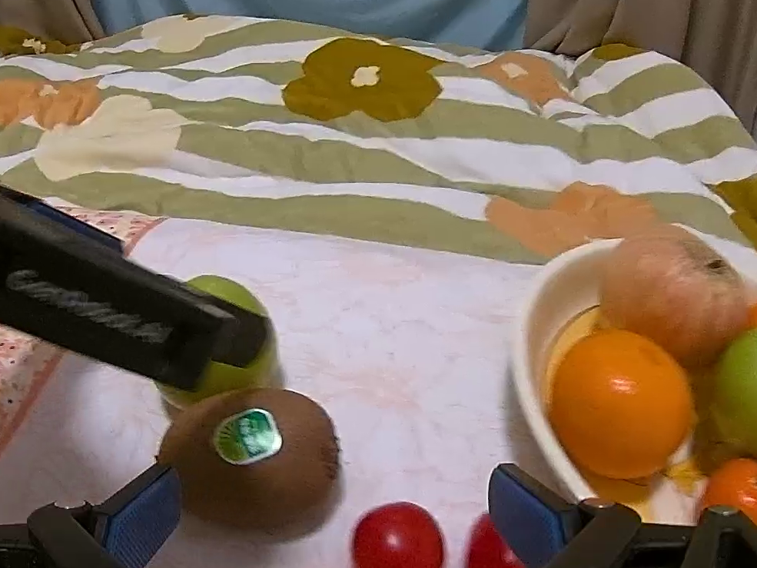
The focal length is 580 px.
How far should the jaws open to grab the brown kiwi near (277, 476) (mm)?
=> roughly 62 mm
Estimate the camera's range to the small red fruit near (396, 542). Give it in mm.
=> 170 mm, roughly.
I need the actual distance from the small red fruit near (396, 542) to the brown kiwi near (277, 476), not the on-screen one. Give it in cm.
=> The distance is about 4.4 cm.
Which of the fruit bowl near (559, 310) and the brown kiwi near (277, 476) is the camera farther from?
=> Looks like the fruit bowl.
